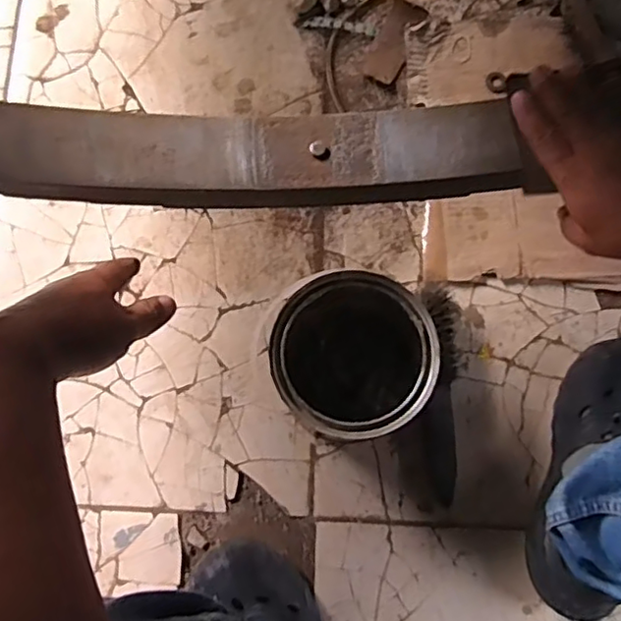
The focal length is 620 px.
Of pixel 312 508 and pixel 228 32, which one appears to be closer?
pixel 312 508

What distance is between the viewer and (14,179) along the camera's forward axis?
17.33 inches

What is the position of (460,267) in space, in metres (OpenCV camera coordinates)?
(0.174, -0.050, 0.715)

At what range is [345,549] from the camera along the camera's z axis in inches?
25.66

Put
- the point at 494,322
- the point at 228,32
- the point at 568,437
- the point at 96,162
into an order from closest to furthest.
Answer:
the point at 96,162 < the point at 568,437 < the point at 494,322 < the point at 228,32

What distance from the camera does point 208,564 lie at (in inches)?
24.25

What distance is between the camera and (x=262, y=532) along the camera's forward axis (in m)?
0.670

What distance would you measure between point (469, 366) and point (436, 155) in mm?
291

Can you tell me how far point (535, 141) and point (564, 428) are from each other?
32.9 cm

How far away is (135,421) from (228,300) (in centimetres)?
17.3

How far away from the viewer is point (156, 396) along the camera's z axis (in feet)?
2.300

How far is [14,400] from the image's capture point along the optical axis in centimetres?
28.8

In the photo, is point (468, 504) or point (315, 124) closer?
point (315, 124)

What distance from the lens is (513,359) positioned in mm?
702

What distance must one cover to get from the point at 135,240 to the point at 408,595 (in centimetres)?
50.2

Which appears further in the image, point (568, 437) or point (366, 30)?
point (366, 30)

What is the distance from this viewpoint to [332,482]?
0.670 meters

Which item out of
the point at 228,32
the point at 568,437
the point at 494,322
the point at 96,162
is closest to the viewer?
the point at 96,162

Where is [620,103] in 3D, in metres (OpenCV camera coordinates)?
(0.228, -0.152, 0.453)

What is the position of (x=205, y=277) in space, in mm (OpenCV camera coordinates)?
(-124, -39, 727)

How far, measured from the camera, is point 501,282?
2.362 feet

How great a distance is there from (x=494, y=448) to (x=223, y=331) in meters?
0.331
